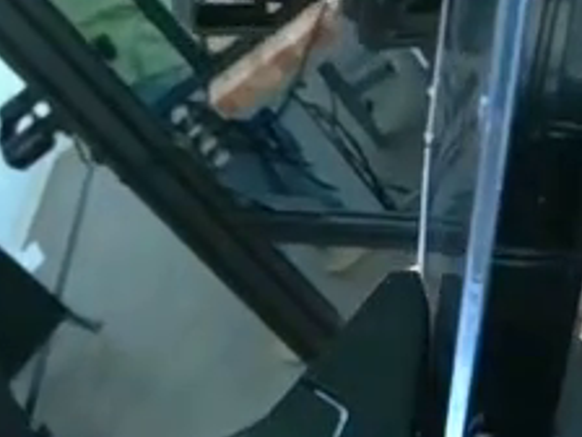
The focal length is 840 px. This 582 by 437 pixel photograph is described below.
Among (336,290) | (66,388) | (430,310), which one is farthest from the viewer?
(66,388)

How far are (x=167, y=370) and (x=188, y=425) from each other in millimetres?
346

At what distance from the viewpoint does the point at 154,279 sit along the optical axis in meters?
3.349

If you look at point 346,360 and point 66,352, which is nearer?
point 346,360

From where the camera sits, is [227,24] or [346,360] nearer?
[346,360]

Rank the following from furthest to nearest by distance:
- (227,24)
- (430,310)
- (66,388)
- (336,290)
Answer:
(66,388) > (336,290) > (227,24) > (430,310)

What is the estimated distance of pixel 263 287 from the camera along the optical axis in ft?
1.909

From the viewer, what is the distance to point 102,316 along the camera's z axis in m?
3.418

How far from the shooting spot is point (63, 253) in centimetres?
404.7

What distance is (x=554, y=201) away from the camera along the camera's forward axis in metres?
0.064

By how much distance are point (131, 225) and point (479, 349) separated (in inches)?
153.87

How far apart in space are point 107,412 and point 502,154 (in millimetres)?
2888

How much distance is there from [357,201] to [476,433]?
1669mm

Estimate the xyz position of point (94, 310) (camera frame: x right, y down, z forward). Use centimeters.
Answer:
(-77.0, 36.1, 349.5)

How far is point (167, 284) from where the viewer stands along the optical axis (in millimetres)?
3220

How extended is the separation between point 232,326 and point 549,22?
2.655 m

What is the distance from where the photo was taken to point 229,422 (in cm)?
233.3

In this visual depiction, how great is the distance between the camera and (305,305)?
596 millimetres

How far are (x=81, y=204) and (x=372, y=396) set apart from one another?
4644 mm

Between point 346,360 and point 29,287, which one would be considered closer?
point 346,360

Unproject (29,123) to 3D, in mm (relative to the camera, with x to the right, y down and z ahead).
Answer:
(-446, -166, 1506)

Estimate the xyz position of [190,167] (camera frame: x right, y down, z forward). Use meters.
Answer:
(-0.062, -0.033, 0.542)

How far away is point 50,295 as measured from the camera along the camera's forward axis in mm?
3447
